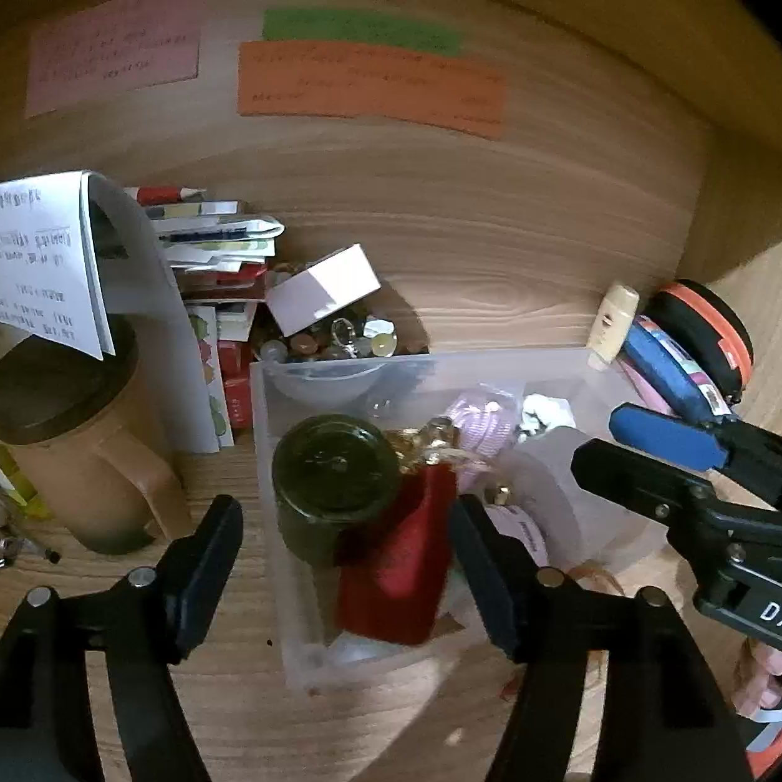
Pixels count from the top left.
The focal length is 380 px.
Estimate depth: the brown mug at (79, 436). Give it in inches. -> The brown mug at (79, 436) sits about 5 inches away.
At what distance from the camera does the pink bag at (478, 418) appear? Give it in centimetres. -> The camera is 20 centimetres from the pink bag at (478, 418).
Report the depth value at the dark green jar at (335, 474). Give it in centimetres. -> 13 centimetres or so.
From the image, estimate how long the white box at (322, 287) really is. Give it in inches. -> About 3 inches, I think.
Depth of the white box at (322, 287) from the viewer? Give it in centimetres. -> Around 24 centimetres.
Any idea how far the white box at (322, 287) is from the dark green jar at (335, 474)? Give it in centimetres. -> Somewhere around 15 centimetres.
